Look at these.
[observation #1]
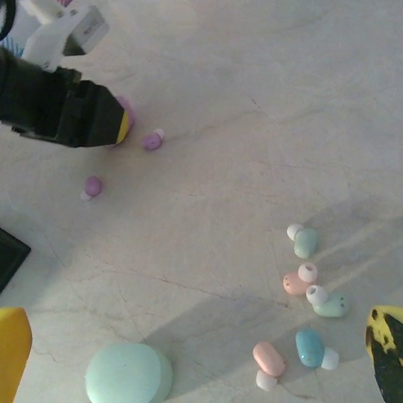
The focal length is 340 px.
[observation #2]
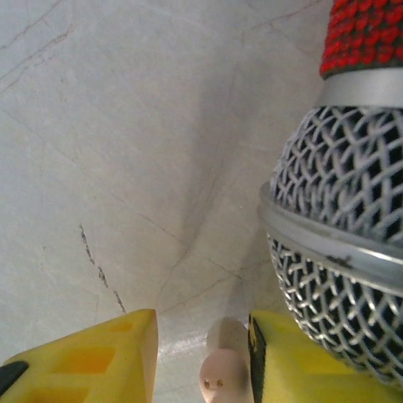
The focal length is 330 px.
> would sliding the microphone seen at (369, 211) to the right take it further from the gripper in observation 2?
Yes.
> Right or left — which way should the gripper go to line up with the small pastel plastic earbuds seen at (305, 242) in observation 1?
Right.
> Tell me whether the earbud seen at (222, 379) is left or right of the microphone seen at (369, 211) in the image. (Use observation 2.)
Left.
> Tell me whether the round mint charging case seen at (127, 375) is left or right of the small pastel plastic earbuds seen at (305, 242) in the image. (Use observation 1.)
Left.
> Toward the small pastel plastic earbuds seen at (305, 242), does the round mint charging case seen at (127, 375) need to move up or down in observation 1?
Up.
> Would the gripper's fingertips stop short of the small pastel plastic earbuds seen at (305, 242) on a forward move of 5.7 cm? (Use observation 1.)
Yes.
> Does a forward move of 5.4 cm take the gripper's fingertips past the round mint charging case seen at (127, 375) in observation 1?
No.
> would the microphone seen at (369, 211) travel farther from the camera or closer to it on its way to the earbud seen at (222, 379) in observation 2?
Farther.
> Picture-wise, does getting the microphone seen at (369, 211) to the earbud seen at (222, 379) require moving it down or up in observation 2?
Down.
